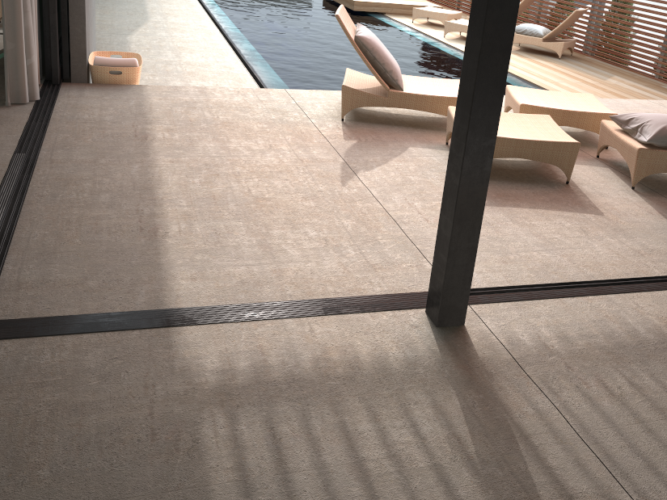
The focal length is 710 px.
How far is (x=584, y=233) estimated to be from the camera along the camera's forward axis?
155 inches

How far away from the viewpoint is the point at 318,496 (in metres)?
2.05

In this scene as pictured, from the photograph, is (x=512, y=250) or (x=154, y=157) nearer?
(x=512, y=250)

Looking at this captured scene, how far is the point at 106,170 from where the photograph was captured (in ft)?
13.7

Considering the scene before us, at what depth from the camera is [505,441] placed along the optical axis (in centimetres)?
231

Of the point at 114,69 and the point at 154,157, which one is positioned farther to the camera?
the point at 114,69

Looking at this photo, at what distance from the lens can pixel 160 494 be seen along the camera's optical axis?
2010 mm

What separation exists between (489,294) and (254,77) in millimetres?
5747

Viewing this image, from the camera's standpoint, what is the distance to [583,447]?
2309 mm

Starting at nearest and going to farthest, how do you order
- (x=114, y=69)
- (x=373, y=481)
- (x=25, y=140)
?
(x=373, y=481) < (x=25, y=140) < (x=114, y=69)

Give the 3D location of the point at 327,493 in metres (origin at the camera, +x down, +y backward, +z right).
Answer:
(0.66, -2.06, -0.01)

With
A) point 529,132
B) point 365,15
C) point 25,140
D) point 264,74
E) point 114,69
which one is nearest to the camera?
point 25,140

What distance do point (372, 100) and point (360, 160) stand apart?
3.11 ft

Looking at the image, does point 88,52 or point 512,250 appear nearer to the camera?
point 512,250

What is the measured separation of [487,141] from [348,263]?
1040 mm

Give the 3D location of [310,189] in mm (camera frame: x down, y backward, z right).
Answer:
(-356, -4182, -137)

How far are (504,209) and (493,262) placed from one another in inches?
29.7

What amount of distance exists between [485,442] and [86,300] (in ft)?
5.30

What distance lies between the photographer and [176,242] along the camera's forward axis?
341cm

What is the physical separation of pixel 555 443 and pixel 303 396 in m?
0.82

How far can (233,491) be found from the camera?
2.04m

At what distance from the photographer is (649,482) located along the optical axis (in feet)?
7.19

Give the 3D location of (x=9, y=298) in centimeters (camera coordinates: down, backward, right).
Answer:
(18, -285, -125)
